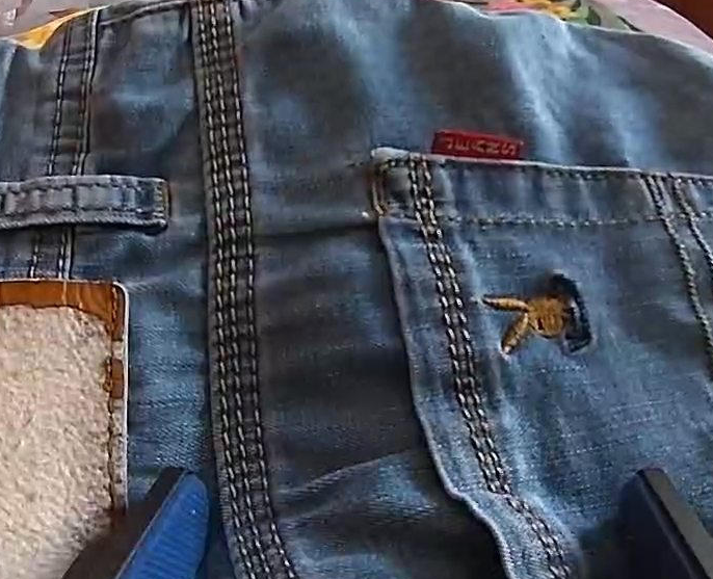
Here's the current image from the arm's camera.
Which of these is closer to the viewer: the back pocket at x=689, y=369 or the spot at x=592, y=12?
back pocket at x=689, y=369
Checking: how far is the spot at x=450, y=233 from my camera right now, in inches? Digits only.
5.0
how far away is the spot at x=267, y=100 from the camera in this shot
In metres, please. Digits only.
0.142
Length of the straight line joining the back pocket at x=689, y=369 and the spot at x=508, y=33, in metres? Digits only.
0.095
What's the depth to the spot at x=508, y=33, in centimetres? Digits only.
15.4
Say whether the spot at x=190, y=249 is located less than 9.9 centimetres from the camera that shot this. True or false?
false
